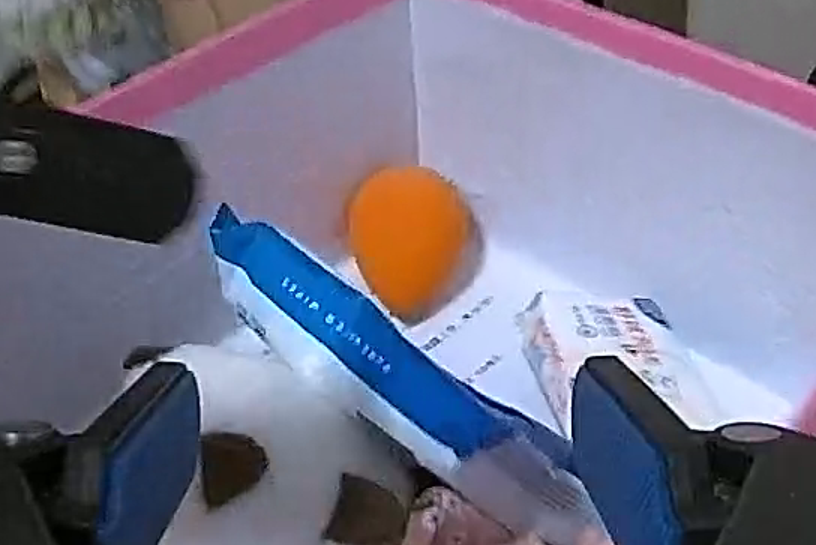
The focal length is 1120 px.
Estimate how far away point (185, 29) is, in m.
1.175
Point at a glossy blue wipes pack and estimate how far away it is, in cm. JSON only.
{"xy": [366, 349], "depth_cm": 26.6}
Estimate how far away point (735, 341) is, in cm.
33.6
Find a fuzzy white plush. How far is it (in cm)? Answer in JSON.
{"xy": [267, 493], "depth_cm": 24.4}
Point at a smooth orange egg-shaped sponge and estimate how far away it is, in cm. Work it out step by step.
Pixel: (404, 233)
Opposite edges: (358, 184), (457, 283)
Size in pixels = sqrt((457 - 358)^2 + (283 - 184)^2) = 140 px
Physical size ≈ 4.8 cm
Depth = focal length * physical size / size in pixels = 1120 * 4.8 / 140 = 38.4 cm
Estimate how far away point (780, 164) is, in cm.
29.5
